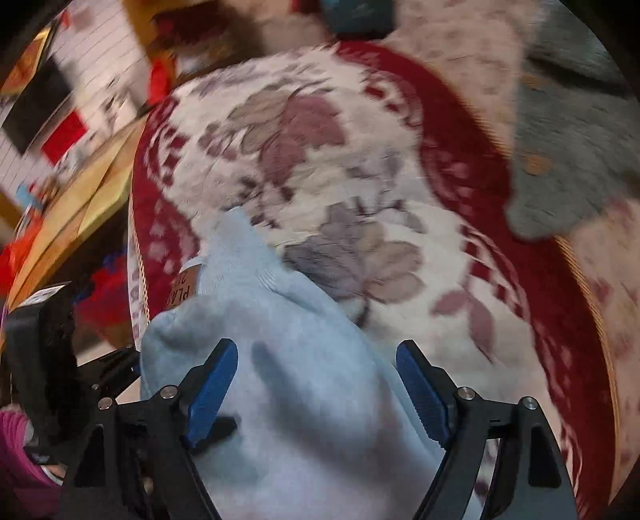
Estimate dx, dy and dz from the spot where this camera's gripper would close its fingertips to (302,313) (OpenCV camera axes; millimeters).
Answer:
(-9, -16, 1)

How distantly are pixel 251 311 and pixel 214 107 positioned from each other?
1.030ft

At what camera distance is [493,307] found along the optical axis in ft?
0.628

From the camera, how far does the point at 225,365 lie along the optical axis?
0.097m

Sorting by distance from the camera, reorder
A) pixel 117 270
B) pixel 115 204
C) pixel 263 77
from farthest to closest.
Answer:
pixel 117 270
pixel 115 204
pixel 263 77

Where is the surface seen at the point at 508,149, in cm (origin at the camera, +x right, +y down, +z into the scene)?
(24.2, -15.9, 20.8)

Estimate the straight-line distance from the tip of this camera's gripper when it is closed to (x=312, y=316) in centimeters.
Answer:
1.5

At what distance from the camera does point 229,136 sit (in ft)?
0.823

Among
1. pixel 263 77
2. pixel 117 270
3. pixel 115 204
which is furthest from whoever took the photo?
pixel 117 270

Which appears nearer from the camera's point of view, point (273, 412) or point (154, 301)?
point (273, 412)

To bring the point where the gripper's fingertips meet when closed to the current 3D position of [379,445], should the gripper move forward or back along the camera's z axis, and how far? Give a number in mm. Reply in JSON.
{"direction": "back", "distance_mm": 20}

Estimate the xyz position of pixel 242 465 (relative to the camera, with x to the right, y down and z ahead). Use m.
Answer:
(-0.043, 0.110, 0.107)

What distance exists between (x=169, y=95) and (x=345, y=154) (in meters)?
0.385

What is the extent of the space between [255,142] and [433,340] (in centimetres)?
27.6

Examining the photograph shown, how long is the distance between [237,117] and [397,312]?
29.4 centimetres

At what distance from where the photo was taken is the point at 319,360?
12.0 centimetres

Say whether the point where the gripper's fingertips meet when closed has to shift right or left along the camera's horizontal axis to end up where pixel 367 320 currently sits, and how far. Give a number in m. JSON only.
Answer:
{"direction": "right", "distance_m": 0.041}

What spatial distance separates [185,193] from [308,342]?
241mm

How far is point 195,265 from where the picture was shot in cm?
17.7

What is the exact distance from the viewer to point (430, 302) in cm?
20.0

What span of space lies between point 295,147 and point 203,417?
0.271m

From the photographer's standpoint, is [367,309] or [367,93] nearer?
[367,309]

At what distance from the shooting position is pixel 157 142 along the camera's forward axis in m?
0.260

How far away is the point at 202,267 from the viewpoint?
16.8 centimetres

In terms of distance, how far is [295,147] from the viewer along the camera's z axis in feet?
0.839

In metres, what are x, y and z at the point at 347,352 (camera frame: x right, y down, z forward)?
(0.016, 0.040, 0.125)
